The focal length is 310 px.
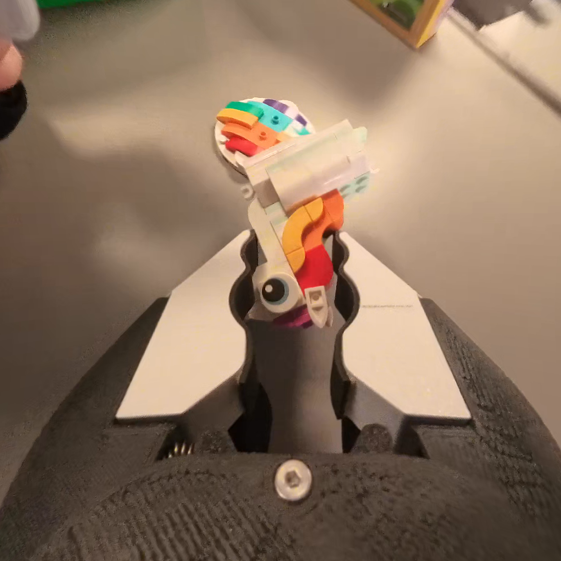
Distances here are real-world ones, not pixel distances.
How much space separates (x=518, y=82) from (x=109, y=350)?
0.370 m

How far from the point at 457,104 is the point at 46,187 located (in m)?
0.287

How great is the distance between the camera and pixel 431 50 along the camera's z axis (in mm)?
256

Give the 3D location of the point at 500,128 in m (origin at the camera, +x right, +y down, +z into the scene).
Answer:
(0.178, -0.123, 0.236)

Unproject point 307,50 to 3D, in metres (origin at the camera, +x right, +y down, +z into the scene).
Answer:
(0.021, -0.178, 0.230)

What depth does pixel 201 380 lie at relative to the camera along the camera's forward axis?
0.239ft

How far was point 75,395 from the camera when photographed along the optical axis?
0.234ft

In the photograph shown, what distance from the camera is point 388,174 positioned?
0.201 metres

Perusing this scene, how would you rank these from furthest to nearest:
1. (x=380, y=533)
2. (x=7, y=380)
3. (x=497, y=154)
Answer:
1. (x=497, y=154)
2. (x=7, y=380)
3. (x=380, y=533)

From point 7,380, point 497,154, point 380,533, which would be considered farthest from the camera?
point 497,154

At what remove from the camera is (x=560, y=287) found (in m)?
0.192

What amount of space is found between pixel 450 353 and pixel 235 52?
9.52 inches

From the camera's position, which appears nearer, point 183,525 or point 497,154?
point 183,525

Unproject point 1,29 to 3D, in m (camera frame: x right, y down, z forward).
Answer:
(-0.078, -0.071, 0.088)

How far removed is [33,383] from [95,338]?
0.026 metres

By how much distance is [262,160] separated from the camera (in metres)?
0.131

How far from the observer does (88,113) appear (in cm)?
18.1

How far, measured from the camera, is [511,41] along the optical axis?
0.929ft

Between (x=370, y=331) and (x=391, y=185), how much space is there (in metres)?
0.148

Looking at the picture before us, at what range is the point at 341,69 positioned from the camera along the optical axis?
229 millimetres

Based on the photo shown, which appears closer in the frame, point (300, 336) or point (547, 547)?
point (547, 547)

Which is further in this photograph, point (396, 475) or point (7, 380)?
point (7, 380)

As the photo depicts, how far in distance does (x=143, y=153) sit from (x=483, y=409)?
0.191m
